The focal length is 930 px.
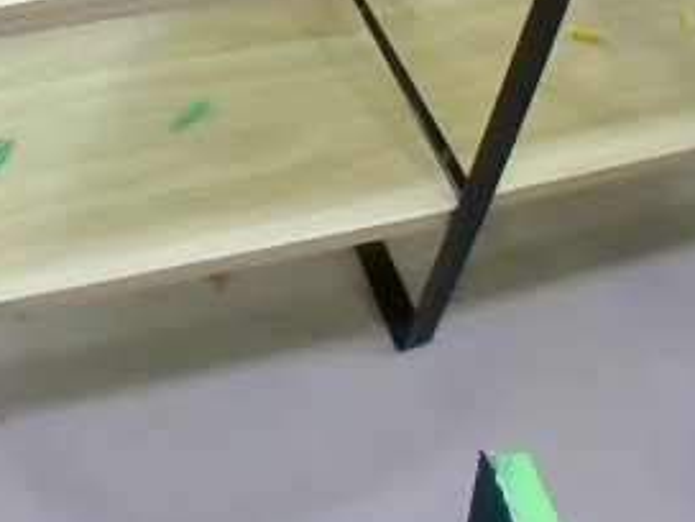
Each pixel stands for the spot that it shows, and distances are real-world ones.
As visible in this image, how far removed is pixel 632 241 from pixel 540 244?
0.080 meters

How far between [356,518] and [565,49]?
1.054 feet

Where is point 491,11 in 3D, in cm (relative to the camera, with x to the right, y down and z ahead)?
(9.7, -16.0, 58.8)

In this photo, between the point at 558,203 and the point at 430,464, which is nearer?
the point at 430,464

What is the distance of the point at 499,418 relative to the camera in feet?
2.006

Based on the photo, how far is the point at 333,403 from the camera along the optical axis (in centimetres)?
59.8

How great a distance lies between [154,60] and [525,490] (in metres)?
0.447

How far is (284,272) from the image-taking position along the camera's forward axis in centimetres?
64.6

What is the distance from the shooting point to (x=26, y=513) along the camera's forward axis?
52.5 centimetres

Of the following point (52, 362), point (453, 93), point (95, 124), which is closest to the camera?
point (95, 124)

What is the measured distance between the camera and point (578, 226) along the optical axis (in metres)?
0.709

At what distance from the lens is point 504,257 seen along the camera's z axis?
0.683 meters

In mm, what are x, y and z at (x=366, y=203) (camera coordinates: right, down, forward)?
(11, -30, 488)

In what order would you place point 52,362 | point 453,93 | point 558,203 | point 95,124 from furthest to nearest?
point 558,203 > point 52,362 > point 453,93 > point 95,124

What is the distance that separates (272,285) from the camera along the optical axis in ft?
2.099

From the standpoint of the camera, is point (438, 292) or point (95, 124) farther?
point (438, 292)

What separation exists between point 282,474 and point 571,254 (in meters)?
0.279

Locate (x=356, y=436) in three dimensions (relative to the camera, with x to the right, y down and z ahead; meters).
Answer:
(0.007, 0.112, 0.588)

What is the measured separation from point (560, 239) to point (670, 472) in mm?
194

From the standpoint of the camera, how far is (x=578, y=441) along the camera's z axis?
0.610 m

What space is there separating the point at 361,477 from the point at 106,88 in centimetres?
28.4

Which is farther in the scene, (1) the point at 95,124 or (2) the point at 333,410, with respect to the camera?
(2) the point at 333,410

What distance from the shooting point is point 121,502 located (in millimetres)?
540
